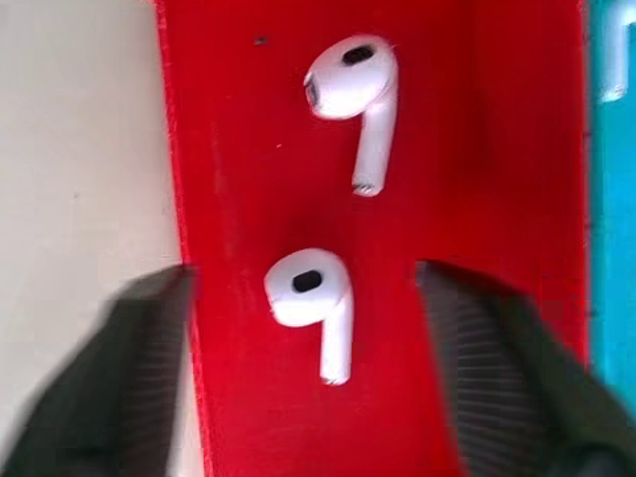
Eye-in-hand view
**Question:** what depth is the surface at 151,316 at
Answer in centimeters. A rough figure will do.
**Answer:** 8 centimeters.

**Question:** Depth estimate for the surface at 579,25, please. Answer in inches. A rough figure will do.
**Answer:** 4 inches.

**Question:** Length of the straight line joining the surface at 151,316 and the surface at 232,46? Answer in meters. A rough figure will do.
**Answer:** 0.07 meters.

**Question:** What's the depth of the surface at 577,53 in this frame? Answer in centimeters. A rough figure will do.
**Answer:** 11 centimeters.

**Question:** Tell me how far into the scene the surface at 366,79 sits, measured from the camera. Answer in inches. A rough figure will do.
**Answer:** 5 inches.

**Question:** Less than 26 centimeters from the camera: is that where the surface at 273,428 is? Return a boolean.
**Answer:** True

